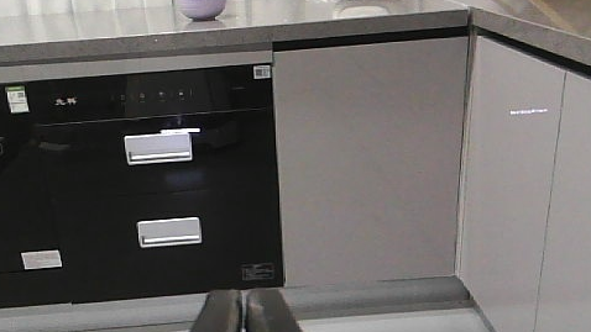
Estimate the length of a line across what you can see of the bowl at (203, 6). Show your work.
Real span ≈ 11.2 cm
Endpoints: (178, 6), (224, 6)
Apparent span = 224 - 178 = 46 px
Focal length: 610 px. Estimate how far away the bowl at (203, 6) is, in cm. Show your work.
Depth = focal length * real span / apparent span = 610 * 11.2 / 46 = 148.5 cm
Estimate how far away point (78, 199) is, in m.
1.557
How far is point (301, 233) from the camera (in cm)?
161.0
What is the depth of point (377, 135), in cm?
150.0
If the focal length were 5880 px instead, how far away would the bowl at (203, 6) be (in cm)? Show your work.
Depth = focal length * real span / apparent span = 5880 * 11.2 / 46 = 1431.7 cm
